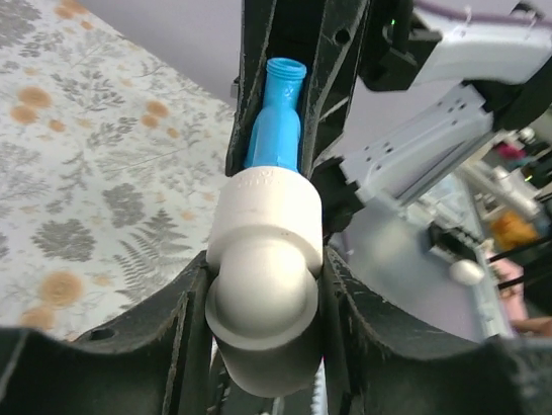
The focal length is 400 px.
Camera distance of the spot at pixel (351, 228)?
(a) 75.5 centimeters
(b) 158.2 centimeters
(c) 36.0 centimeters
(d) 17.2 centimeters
a
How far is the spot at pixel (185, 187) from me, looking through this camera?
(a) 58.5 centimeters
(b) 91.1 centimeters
a
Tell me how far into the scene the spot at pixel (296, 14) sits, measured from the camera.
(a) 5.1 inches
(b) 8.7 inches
b
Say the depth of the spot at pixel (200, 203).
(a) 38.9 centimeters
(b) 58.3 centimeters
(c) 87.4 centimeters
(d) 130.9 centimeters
b
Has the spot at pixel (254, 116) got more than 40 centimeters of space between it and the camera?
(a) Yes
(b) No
b
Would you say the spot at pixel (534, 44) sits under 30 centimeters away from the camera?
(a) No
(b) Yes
a
